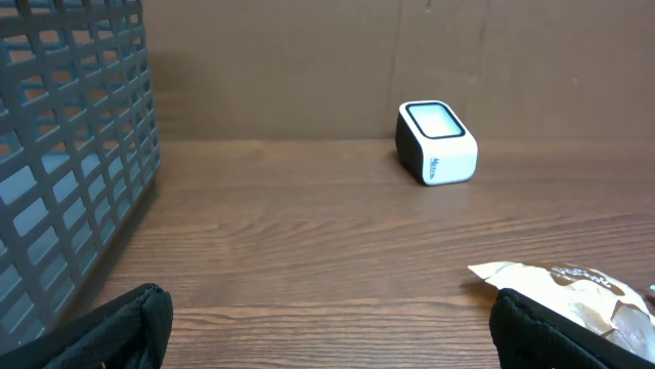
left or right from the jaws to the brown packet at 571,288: right
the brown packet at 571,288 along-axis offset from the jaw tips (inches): 5.0
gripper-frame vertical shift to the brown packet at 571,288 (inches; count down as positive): 4.6
